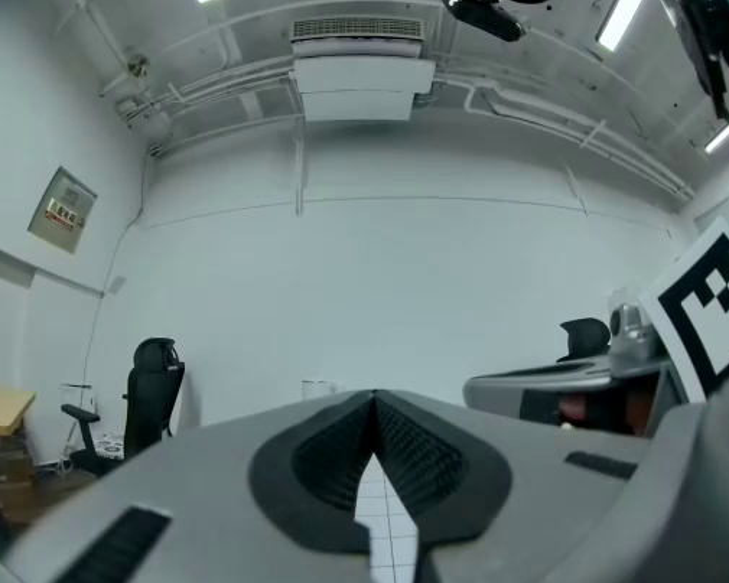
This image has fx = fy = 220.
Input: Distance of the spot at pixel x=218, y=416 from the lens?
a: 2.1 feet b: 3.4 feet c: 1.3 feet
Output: b
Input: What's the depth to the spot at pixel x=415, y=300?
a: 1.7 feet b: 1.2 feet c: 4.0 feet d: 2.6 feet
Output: c
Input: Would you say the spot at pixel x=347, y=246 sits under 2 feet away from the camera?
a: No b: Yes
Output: a
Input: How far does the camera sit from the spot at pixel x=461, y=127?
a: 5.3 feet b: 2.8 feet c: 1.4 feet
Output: a
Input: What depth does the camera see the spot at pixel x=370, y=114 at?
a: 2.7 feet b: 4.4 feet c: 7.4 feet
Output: b
